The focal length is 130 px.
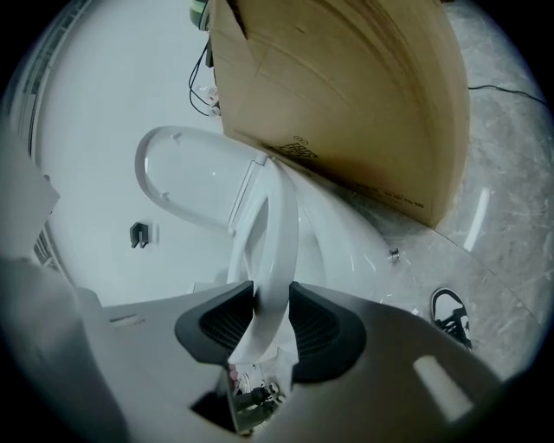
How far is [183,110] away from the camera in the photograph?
47.5 cm

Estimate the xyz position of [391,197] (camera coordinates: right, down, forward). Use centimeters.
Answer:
(35.8, -6.6, 32.1)

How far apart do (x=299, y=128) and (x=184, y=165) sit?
1.547 feet

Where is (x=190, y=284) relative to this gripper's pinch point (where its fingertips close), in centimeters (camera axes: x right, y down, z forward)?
(-81.6, 57.9, 95.8)

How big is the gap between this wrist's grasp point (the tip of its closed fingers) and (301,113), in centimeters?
21.8

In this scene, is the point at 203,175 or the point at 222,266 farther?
the point at 222,266

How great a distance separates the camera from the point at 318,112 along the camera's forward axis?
0.455 ft

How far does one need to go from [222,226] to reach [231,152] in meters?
0.33

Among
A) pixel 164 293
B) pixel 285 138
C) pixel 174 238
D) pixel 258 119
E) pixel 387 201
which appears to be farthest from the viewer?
pixel 164 293

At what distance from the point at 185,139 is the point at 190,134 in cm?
3.3

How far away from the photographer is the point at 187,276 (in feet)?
3.32

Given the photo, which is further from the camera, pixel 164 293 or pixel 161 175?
pixel 164 293

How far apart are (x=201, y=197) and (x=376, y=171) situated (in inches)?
23.79

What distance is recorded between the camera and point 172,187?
18.68 inches

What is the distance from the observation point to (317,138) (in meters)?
0.22

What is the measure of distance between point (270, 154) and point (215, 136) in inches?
8.03

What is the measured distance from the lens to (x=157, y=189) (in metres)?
0.46

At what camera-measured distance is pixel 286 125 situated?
0.21 m

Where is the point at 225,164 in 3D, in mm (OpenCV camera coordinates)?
(-191, -211, 468)

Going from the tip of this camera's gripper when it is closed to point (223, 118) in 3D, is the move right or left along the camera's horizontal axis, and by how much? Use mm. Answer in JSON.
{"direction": "left", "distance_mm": 146}

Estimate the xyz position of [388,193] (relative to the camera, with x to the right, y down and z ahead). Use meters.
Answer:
(0.329, -0.075, 0.307)

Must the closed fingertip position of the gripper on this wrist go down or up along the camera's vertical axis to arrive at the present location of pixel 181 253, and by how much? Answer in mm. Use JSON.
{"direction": "down", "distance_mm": 215}

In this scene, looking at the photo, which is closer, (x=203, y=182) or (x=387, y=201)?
(x=387, y=201)

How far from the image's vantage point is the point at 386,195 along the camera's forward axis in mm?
338

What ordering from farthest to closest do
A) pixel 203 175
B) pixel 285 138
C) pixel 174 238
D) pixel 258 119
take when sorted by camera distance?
pixel 174 238 > pixel 203 175 > pixel 285 138 > pixel 258 119

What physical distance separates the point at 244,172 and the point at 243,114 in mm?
264

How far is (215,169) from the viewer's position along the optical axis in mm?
469
